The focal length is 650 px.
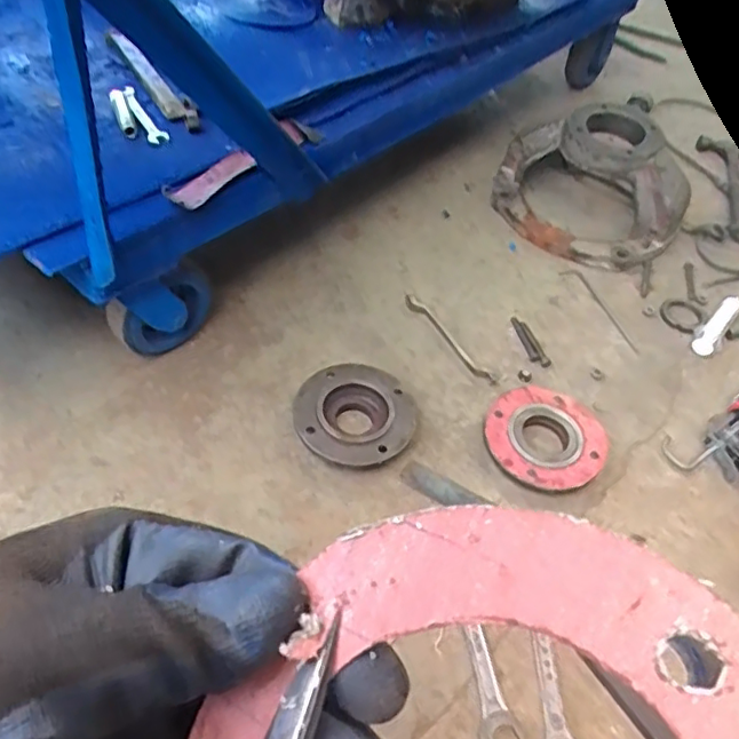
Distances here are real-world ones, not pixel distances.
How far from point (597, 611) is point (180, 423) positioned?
2.339ft

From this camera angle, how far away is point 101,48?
94.5 cm

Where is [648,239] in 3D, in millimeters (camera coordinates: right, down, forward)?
(477, -222, 1118)

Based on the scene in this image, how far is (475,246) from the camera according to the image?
114.8cm

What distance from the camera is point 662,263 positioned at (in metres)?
1.145

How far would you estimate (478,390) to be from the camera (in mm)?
914

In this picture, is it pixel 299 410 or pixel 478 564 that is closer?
pixel 478 564

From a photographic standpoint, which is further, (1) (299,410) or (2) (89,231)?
(1) (299,410)

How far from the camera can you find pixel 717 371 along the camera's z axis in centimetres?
99.0

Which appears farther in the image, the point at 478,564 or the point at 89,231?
the point at 89,231

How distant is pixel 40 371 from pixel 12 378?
34mm

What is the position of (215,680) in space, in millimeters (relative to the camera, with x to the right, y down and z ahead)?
(-38, 76, 161)

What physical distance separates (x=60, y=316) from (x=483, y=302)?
2.087 feet

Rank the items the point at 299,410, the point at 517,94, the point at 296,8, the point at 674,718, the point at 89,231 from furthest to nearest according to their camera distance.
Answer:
the point at 517,94, the point at 296,8, the point at 299,410, the point at 89,231, the point at 674,718

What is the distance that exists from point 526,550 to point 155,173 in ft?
2.521

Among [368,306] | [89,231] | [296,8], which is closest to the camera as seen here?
[89,231]

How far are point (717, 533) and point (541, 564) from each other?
0.777 meters

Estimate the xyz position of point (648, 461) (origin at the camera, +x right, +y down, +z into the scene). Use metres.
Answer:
(0.372, 0.123, 0.872)

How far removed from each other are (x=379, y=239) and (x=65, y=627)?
1.025 metres

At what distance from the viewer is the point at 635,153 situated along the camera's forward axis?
1.109 m

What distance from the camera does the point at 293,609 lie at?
0.166m

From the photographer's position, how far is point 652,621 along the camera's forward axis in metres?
0.149

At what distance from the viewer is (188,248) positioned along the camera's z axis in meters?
0.794
